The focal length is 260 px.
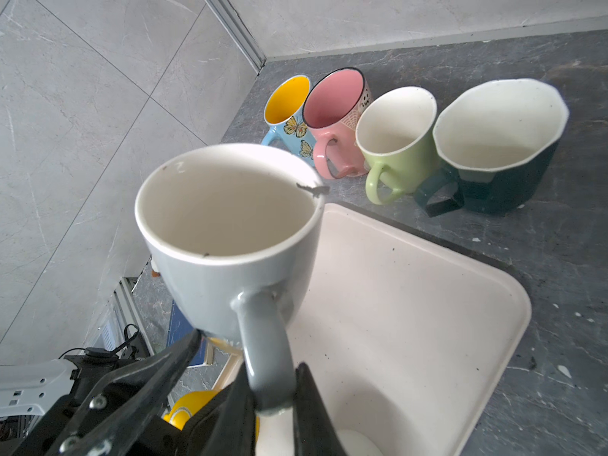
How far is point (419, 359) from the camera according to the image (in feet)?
0.942

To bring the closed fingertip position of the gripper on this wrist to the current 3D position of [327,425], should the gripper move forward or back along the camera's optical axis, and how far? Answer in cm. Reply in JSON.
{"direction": "back", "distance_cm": 2.9}

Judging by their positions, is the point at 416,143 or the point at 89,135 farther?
the point at 89,135

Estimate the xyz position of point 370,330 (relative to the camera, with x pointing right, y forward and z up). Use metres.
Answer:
(0.079, 0.321, -0.116)

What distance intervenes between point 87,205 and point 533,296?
81.8cm

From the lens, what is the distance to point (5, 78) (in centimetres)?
42.6

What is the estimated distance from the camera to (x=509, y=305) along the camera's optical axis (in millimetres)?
270

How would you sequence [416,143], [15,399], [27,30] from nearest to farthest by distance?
[416,143], [15,399], [27,30]

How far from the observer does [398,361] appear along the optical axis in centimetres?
29.6

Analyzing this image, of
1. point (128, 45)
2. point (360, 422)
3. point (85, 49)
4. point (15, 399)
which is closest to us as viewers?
point (360, 422)

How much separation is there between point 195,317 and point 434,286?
28.0 cm

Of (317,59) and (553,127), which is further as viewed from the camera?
(317,59)

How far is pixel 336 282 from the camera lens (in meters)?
0.365

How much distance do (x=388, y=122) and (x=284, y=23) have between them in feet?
1.487

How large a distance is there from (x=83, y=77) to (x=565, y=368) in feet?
2.793

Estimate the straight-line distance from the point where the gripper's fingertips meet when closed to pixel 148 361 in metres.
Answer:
0.094

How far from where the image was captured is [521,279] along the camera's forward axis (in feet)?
0.903

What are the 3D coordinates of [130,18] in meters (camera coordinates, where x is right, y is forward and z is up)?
(-0.386, 0.532, 0.436)

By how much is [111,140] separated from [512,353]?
2.593 ft

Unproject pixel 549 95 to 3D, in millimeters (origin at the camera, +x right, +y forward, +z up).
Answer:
(185, 215, 94)

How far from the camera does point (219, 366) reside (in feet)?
1.346

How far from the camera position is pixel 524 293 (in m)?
0.260

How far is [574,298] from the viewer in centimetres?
25.4

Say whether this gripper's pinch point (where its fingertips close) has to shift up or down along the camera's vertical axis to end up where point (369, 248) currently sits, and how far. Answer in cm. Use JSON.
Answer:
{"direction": "up", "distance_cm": 2.5}

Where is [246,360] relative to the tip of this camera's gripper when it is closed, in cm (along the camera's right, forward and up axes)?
(-1.0, -1.3, 1.1)

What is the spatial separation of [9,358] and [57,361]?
1.270 feet

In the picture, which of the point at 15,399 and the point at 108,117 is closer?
the point at 15,399
